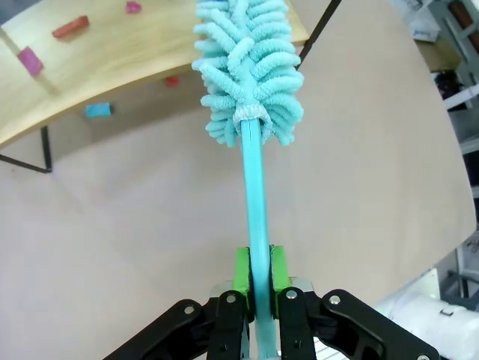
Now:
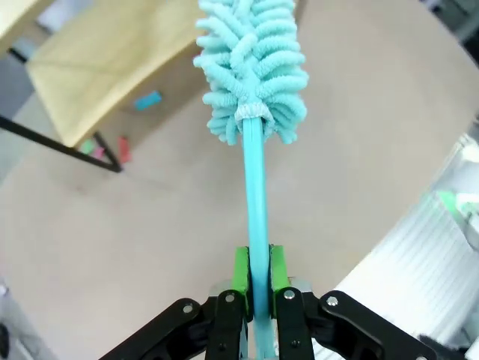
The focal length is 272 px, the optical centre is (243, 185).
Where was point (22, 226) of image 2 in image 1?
out of view
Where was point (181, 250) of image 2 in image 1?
[74, 274]
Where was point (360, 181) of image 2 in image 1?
hidden
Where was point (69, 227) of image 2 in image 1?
out of view
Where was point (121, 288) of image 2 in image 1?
[17, 278]
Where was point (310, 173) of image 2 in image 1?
[225, 259]
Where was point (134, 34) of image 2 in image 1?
[86, 46]
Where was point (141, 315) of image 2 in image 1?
[27, 309]
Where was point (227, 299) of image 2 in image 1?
on the gripper
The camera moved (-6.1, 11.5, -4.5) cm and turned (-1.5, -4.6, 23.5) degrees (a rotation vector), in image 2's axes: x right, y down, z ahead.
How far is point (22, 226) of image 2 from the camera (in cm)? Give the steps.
Match in image 1: out of view, so can't triangulate
Depth ≈ 42.2 cm
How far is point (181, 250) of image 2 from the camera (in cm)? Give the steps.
Match in image 1: (74, 274)
Lens distortion: too large to triangulate
Depth ≈ 42.5 cm
